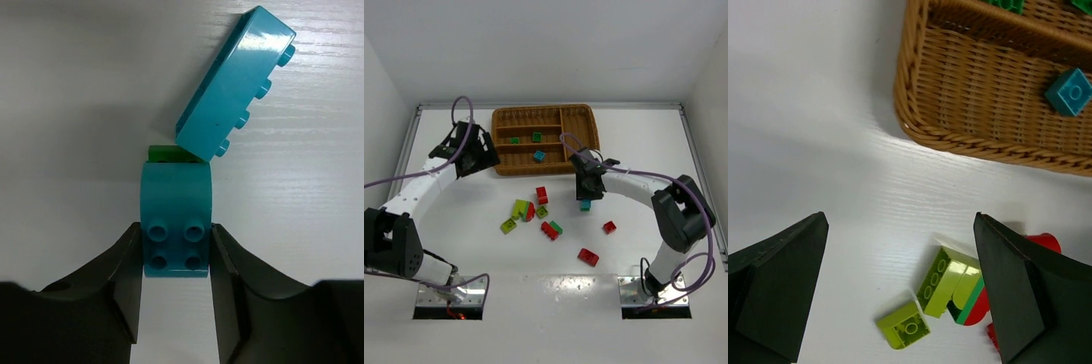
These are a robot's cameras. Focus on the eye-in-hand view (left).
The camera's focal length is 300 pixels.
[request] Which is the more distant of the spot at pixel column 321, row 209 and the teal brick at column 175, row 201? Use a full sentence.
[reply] Seen from the camera, of the spot at pixel column 321, row 209 and the teal brick at column 175, row 201 the further one is the spot at pixel column 321, row 209.
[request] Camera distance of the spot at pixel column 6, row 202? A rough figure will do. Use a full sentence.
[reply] From the lens, the spot at pixel column 6, row 202 is about 181 mm away.
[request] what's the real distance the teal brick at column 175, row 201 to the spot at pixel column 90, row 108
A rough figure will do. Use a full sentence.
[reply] A straight line from the teal brick at column 175, row 201 to the spot at pixel column 90, row 108 would be 71 mm long.
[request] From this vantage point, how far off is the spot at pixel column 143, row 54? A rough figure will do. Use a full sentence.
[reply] The spot at pixel column 143, row 54 lies at roughly 147 mm from the camera.
